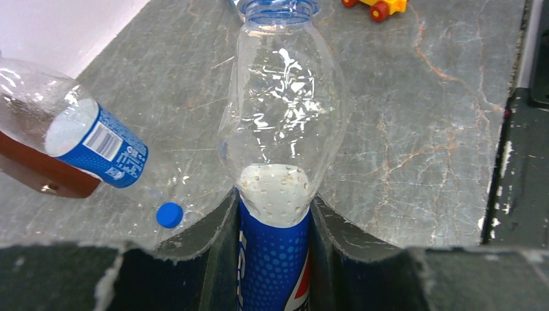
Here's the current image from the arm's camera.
Operator: If the robot picked up the blue cap at x=170, y=210, which way would it have to carry it in the image to reach the blue label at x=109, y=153, down or up?
Robot: Up
Operator: The blue cap at x=170, y=210 is fixed in place. Closer to the camera or farther from it: which way does the bottle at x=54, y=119 have to go to reach it?
Robot: Farther
Operator: Looking at this image, is the blue cap at x=170, y=210 too wide for a gripper whose fingers open to 16 mm?
Robot: Yes
Operator: With respect to the blue label at x=109, y=153, what is the relative position of the bottle at x=54, y=119 along the camera's left/right, up/down and forward/back axes? In millimetres, please. A rough figure will do.
Robot: Left 18 mm, up 27 mm and back 45 mm
Operator: Which side of the image would the blue cap at x=170, y=210 move toward on its way to the bottle, the left or the right?
Robot: Left
